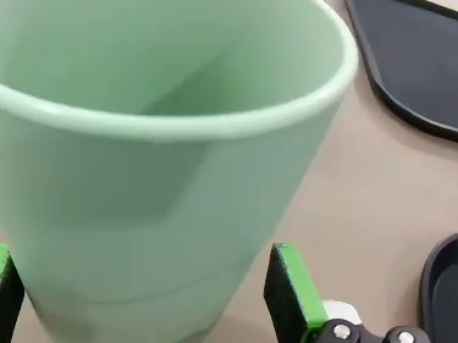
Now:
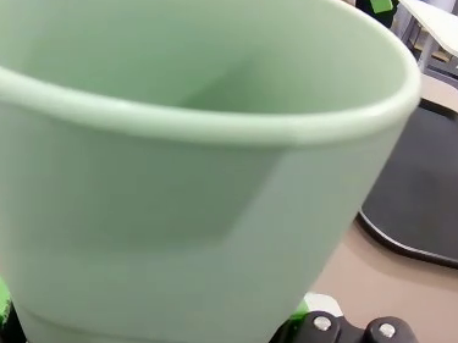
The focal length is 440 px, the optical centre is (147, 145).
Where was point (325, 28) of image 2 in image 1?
moved
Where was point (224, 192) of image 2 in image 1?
moved
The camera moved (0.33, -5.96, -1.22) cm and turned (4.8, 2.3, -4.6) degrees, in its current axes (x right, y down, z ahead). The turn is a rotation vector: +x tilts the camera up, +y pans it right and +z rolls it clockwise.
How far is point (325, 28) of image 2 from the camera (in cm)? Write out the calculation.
Match in image 1: it moved, so can't triangulate
Depth ≈ 9.4 cm
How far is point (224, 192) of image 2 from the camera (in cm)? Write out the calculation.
Match in image 1: it moved, so can't triangulate
Depth ≈ 5.0 cm
